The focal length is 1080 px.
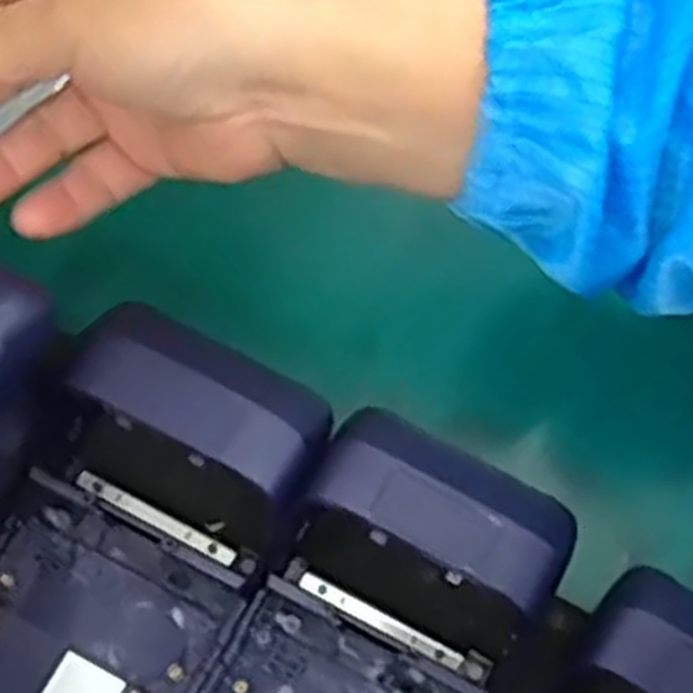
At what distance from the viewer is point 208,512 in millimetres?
363

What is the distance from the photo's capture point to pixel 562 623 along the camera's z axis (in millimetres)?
347

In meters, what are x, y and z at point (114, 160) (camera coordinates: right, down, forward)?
(-0.072, -0.057, 0.353)

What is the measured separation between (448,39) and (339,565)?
0.17 m

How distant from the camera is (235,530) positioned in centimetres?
36.1

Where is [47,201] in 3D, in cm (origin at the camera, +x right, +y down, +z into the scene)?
(-9.0, -4.3, 34.4)

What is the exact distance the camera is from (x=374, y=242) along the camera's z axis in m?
0.42

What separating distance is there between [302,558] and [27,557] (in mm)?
88

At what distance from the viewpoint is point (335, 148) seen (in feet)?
1.01

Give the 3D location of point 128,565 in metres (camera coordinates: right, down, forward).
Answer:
(-0.070, 0.071, 0.350)

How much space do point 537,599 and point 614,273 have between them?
0.313 feet

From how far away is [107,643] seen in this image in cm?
34.1

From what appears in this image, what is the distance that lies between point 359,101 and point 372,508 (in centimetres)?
11.1

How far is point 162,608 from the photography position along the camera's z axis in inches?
13.54

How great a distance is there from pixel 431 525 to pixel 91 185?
0.496 feet

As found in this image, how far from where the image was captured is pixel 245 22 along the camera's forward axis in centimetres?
28.9

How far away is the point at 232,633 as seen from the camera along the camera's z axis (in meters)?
0.34

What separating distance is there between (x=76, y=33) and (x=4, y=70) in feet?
0.08
